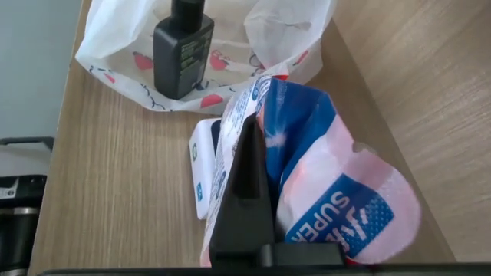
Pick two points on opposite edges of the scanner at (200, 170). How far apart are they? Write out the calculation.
Real size ≈ 9.0 cm
Edge pixels: (196, 207), (206, 119)
Size in pixels = sqrt((206 - 196)^2 + (207 - 119)^2) = 89 px
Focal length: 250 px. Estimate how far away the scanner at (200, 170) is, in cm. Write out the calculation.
Distance = focal length * real size / size in pixels = 250 * 9.0 / 89 = 25.3 cm
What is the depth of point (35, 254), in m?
0.209
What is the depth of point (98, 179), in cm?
25.0
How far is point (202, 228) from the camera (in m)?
0.256
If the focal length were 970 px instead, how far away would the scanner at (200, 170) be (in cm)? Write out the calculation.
Distance = focal length * real size / size in pixels = 970 * 9.0 / 89 = 98.1 cm
